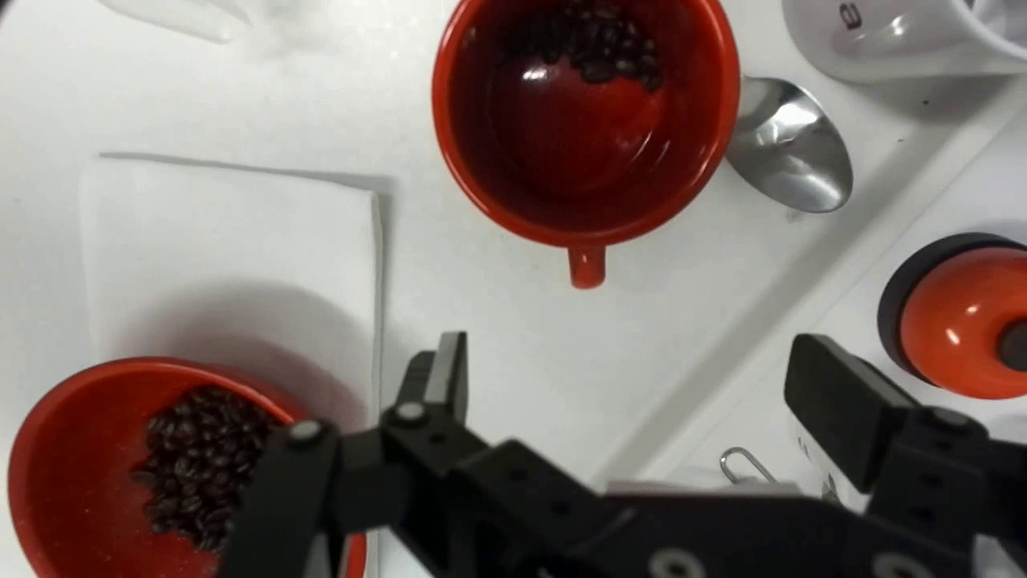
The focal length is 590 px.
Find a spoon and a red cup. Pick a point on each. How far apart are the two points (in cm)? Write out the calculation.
Spoon: at (794, 152), depth ~ 23.4 cm
Red cup: at (578, 152), depth ~ 24.8 cm
Offset in the image plane ~ 8.5 cm
Depth offset = 24.8 - 23.4 = 1.4 cm
Total distance = sqrt(offset in the image plane**2 + depth offset**2) = sqrt(8.5**2 + 1.4**2) = 8.6 cm
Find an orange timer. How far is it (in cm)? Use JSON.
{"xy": [971, 321], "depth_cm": 21.8}
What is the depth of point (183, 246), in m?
0.281
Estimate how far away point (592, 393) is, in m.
0.292
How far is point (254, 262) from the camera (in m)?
0.280
